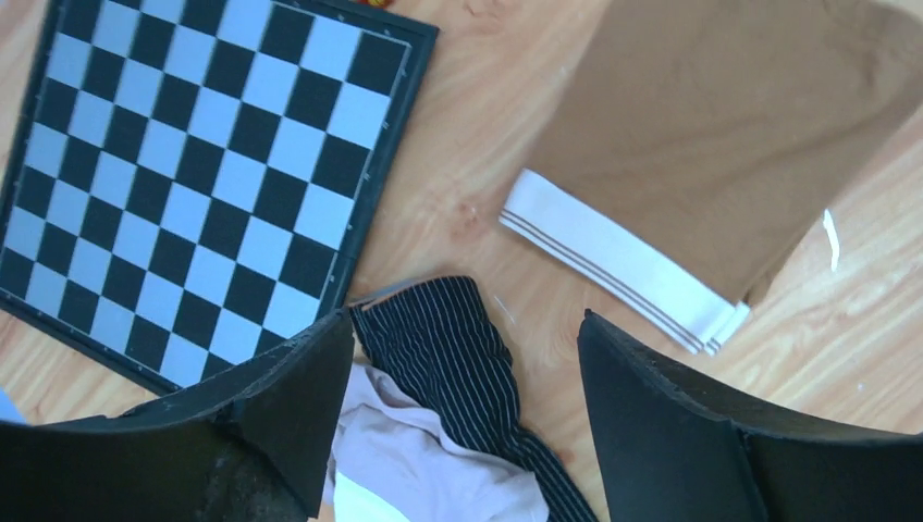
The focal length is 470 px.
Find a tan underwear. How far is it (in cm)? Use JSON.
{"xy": [738, 98], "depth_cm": 27.7}
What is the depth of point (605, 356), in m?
0.12
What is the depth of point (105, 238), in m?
0.36
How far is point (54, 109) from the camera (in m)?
0.37
